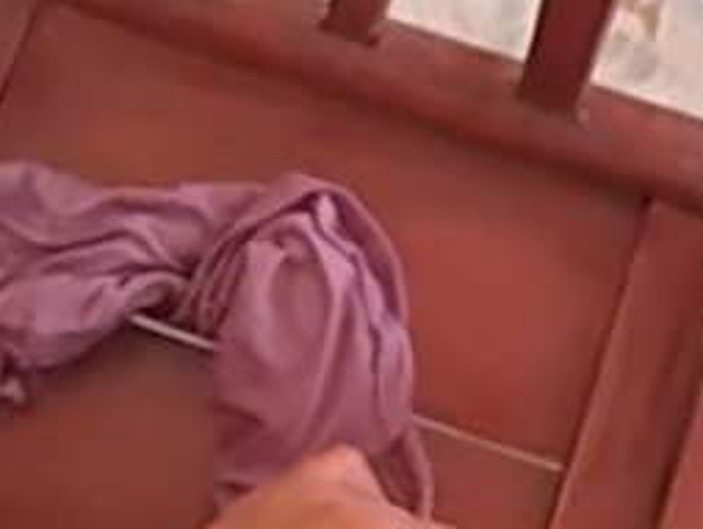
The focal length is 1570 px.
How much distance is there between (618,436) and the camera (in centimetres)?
54.3

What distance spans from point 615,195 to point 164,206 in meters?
0.16

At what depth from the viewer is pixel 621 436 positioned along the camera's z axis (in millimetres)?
542

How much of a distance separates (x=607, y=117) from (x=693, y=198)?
0.04 meters

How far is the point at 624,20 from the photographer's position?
2.873 ft

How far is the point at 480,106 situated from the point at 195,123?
10.6 centimetres

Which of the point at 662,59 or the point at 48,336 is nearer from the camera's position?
the point at 48,336

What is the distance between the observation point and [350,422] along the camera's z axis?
20.53 inches

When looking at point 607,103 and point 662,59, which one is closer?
point 607,103

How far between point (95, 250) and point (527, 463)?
16.5 centimetres

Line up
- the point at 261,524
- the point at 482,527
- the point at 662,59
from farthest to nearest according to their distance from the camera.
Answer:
1. the point at 662,59
2. the point at 482,527
3. the point at 261,524

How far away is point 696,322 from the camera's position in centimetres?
54.8

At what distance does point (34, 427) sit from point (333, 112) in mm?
156

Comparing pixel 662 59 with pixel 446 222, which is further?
pixel 662 59

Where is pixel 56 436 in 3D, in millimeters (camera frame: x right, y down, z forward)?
(-103, 60, 548)

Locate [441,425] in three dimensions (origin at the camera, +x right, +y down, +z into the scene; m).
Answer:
(0.032, 0.057, 0.556)

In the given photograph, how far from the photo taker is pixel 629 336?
0.55 m

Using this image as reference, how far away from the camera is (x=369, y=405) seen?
524 millimetres

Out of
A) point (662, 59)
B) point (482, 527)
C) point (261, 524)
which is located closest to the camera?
point (261, 524)

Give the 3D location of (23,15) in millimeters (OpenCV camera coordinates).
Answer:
(-121, -92, 576)

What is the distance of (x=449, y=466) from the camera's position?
0.55 metres

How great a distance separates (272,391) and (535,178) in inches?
4.90

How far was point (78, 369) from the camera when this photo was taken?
55.6cm
